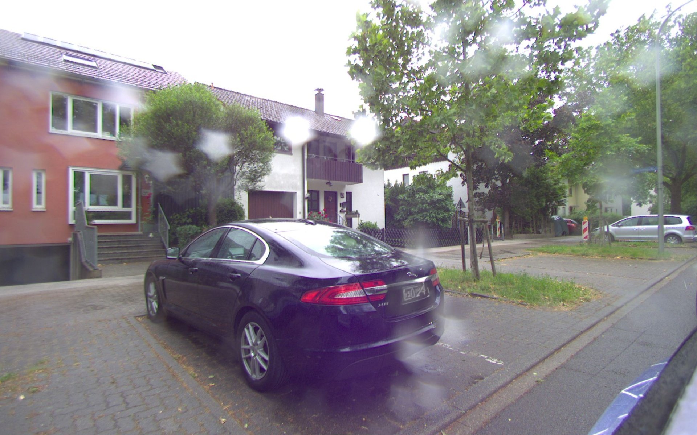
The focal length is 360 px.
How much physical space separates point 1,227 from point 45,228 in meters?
1.16

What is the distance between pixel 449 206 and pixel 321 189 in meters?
6.97

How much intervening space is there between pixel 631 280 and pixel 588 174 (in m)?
8.24

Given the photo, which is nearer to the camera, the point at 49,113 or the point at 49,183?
the point at 49,183

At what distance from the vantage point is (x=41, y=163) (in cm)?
1306

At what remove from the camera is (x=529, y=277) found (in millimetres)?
7944

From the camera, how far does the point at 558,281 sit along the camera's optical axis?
736 centimetres

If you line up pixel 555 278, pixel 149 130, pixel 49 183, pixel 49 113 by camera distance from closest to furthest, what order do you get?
pixel 555 278
pixel 149 130
pixel 49 183
pixel 49 113

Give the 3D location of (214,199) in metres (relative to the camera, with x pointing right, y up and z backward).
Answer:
(-4.43, 0.45, -12.39)

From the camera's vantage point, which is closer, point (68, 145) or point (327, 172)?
point (68, 145)

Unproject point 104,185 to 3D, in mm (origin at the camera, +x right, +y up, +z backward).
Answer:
(-9462, 1082, -14241)

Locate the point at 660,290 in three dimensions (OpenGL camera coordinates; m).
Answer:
(6.52, -1.52, -7.42)

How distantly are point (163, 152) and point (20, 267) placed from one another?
768 centimetres

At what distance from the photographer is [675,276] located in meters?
9.18

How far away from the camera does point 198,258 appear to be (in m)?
4.78

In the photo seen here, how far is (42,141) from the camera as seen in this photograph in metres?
13.1

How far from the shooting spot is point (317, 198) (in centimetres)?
1960

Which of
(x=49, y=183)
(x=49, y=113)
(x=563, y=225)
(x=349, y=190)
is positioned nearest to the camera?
(x=49, y=183)

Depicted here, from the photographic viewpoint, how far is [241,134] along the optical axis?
1209cm

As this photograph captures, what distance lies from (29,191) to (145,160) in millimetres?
5856

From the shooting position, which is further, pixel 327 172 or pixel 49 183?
pixel 327 172

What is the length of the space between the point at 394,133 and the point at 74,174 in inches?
511

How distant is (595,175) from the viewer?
1417 centimetres
